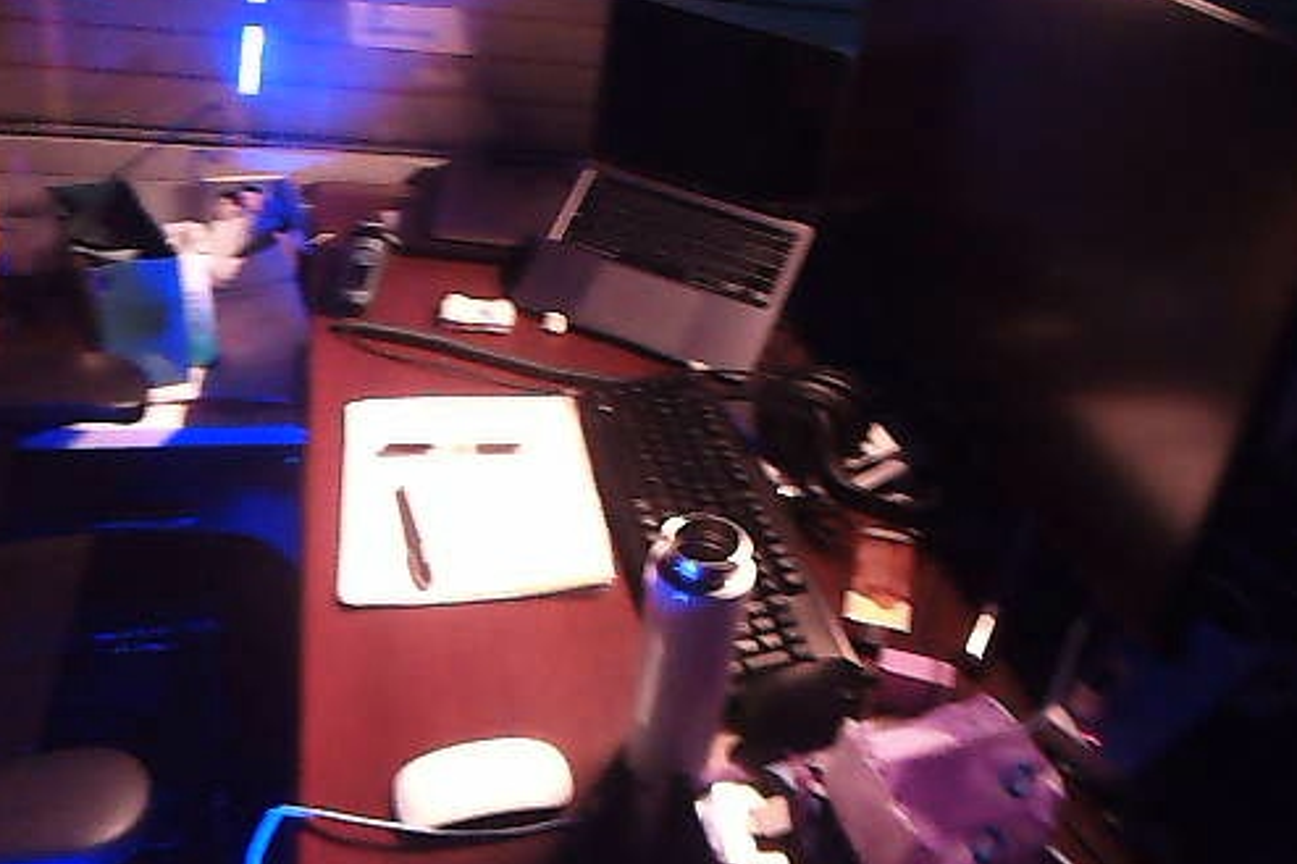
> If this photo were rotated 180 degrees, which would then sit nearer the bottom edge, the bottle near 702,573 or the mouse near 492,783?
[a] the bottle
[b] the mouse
a
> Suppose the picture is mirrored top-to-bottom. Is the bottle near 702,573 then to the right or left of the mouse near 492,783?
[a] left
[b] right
b
